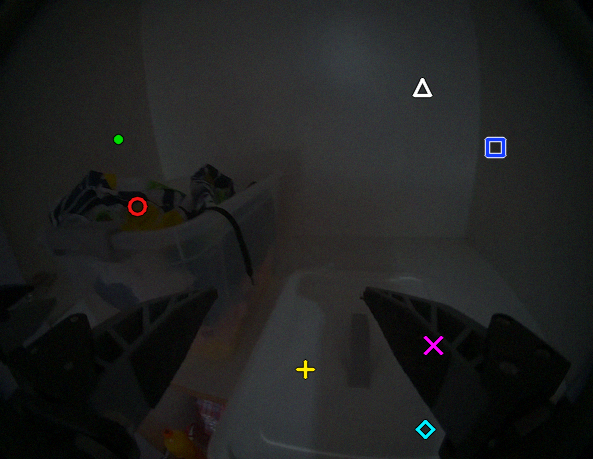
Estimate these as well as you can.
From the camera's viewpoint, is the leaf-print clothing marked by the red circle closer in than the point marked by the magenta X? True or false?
false
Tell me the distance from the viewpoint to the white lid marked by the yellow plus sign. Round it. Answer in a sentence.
The white lid marked by the yellow plus sign appears at a camera distance of 29 cm.
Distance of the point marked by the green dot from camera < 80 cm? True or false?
true
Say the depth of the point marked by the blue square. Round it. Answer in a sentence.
The distance between the lens and the point marked by the blue square is 44 cm.
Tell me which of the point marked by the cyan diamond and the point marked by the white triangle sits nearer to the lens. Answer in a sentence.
Of the point marked by the cyan diamond and the point marked by the white triangle, nearest the camera position is the point marked by the cyan diamond.
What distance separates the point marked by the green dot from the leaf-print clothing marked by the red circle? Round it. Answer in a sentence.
Taking depth into account, the point marked by the green dot and the leaf-print clothing marked by the red circle are 46 cm apart.
